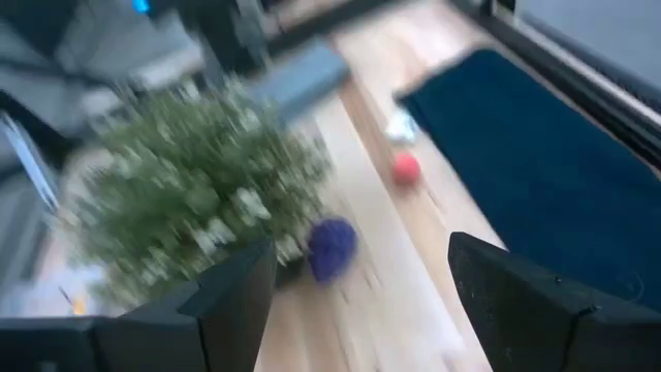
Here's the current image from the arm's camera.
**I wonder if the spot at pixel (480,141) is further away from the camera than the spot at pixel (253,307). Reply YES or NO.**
YES

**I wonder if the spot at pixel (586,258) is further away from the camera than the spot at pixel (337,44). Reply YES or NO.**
NO

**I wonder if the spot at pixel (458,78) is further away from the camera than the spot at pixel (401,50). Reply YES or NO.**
NO

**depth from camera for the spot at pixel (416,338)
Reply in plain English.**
Estimated at 28.3 centimetres.

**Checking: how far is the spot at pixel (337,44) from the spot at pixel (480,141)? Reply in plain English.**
Looks like 31.5 centimetres.

